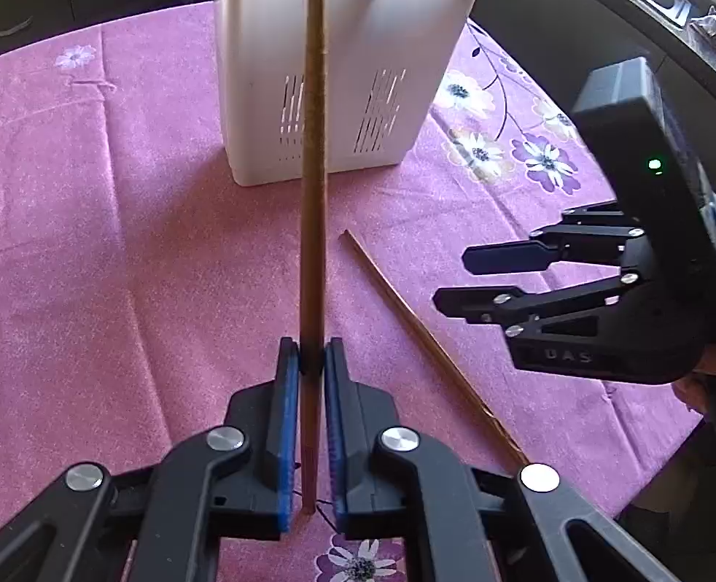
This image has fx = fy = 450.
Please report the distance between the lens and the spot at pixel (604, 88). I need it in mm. The depth is 133 millimetres.
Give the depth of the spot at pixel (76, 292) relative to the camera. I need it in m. The camera is 0.236 metres from the spot at pixel (76, 292).
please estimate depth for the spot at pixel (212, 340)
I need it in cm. Roughly 24.6 centimetres.
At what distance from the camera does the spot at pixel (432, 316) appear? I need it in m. 0.281 metres.
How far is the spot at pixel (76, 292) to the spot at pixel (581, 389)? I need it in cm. approx 33.5 centimetres
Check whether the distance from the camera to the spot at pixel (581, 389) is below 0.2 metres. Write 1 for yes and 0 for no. 0
